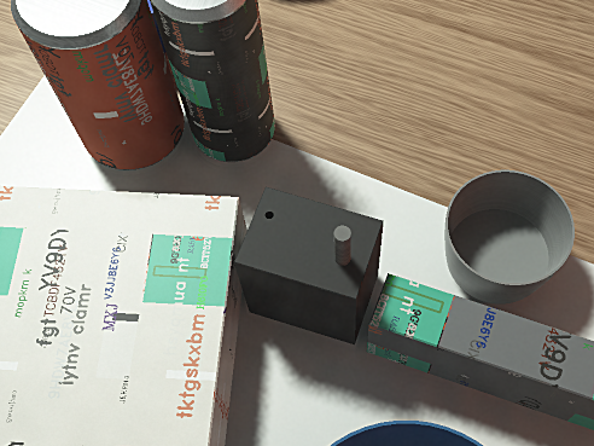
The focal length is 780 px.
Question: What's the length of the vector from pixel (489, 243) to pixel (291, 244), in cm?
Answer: roughly 13.5 cm

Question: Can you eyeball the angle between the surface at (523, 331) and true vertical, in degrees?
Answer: roughly 90°

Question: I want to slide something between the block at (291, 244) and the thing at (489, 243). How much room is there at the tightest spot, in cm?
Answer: roughly 3.7 cm

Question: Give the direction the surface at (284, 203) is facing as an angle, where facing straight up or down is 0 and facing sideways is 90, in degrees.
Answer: roughly 0°

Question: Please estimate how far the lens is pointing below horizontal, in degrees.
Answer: roughly 63°

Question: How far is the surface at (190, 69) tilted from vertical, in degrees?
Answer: roughly 0°

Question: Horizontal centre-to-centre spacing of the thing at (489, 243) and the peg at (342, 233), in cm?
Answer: roughly 9.8 cm

